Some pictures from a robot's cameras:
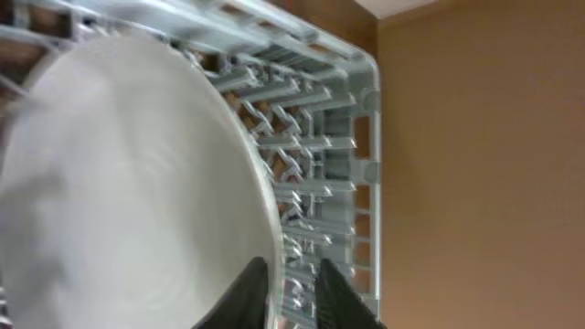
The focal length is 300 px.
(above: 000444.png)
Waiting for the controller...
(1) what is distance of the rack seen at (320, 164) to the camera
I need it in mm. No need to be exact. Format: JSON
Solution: {"answer_mm": 428}
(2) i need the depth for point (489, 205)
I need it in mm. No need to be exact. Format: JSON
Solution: {"answer_mm": 477}
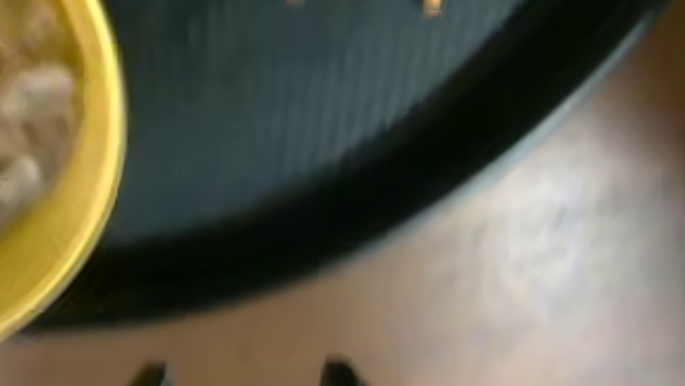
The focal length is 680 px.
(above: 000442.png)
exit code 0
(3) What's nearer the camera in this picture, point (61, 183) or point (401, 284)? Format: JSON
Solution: {"answer": "point (61, 183)"}
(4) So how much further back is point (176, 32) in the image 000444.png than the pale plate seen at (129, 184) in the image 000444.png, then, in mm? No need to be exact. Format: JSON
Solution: {"answer_mm": 102}
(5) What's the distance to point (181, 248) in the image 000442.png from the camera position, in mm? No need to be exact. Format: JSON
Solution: {"answer_mm": 199}
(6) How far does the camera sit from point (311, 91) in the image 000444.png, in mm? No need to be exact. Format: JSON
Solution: {"answer_mm": 334}
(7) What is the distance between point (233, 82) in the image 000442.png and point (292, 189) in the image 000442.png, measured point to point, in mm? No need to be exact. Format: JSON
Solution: {"answer_mm": 37}
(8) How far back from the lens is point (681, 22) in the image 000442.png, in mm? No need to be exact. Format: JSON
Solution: {"answer_mm": 217}
